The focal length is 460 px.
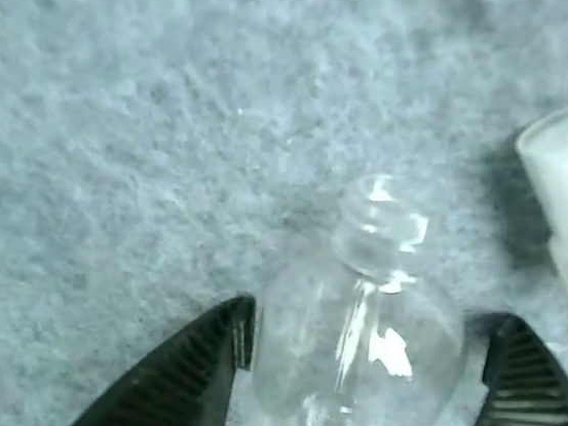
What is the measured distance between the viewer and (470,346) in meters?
0.12

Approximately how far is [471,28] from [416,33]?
0.01 metres

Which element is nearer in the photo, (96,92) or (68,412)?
(96,92)

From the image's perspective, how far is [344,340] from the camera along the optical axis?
0.396ft

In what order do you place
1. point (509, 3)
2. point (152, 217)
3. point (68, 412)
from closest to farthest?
point (509, 3), point (152, 217), point (68, 412)

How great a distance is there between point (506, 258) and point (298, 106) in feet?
0.20

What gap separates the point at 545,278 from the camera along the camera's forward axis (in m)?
0.11

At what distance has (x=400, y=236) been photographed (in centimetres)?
10.7

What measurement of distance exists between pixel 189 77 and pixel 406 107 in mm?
44

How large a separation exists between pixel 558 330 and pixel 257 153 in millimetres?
87

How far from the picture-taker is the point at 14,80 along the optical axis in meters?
0.10

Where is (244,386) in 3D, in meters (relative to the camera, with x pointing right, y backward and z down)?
(-0.011, -0.129, 0.049)

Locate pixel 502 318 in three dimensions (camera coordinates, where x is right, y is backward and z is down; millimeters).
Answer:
(54, -113, 26)

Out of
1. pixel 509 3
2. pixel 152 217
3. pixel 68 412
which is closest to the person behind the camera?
pixel 509 3

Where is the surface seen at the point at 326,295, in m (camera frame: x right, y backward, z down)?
(0.011, -0.115, 0.021)

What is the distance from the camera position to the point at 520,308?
11.3 centimetres

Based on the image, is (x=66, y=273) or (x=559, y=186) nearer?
(x=559, y=186)

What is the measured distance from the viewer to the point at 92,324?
0.403 feet

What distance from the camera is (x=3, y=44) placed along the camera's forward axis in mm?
94

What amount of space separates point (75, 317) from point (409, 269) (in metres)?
0.09

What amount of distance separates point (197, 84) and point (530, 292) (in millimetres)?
91

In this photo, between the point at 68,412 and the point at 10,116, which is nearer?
the point at 10,116

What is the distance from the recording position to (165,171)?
0.10m
